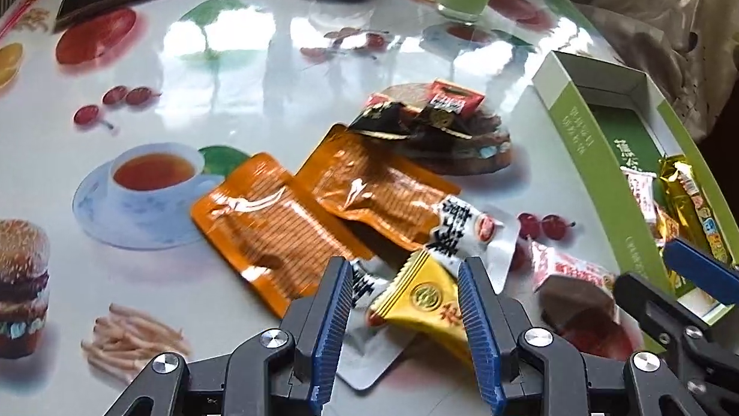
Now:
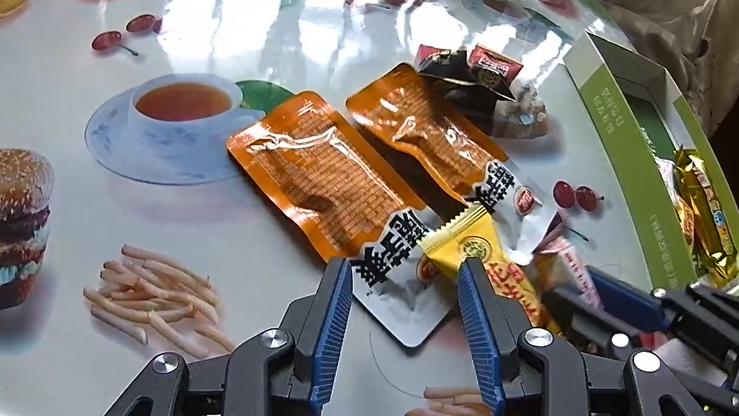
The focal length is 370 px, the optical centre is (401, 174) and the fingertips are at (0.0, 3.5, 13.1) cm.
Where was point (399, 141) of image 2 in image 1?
[347, 210]
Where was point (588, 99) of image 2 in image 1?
[558, 120]
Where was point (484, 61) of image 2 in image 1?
[438, 99]
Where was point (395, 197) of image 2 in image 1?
[343, 250]
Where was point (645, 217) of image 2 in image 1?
[620, 239]
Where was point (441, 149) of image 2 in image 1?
[391, 204]
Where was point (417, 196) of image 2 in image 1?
[365, 247]
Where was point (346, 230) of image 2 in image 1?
[296, 285]
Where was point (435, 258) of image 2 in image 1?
[381, 311]
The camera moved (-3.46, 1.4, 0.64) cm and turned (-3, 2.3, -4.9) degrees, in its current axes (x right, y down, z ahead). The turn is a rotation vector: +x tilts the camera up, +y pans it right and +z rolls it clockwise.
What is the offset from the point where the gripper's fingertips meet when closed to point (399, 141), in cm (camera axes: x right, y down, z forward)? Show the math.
Same point in image 1: (347, 210)
Lens distortion: small
Corrected for the turn = (347, 210) rotated by (3, -2.3, 4.9) degrees = (330, 185)
Disparity in x = 330 - 399 = -69 px
Pixels from centre = 330 - 401 = -71 px
Depth = (focal length × move right - pixels from centre × move ahead) / disparity = (370 × (-3.46) - (-71) × 0.64) / (-69) = (-1280.2 - (-45.44)) / (-69) = -1234.76 / (-69) = 17.9 cm
Right of the camera = (x - centre x) × depth / focal length = (399 - 401) × 17.9 / 370 = -0.1 cm
Down from the camera = (y - centre y) × depth / focal length = (141 - 174) × 17.9 / 370 = -1.6 cm
From the fingertips = (right, down, depth) - fingertips = (-0.1, -1.6, 17.9) - (0.0, 3.5, 13.1) = (-0.1, -5.1, 4.8) cm
Between the fingers? no
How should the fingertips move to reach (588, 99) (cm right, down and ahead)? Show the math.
Same point in image 1: (558, 120)
Lens distortion: too large to triangulate
Depth by eye ≈ 26.7 cm
Right of the camera ≈ 15.2 cm
Down from the camera ≈ -6.1 cm
From the fingertips = (right, down, depth) - fingertips = (15.2, -6.1, 26.7) - (0.0, 3.5, 13.1) = (15.2, -9.6, 13.6) cm
Between the fingers? no
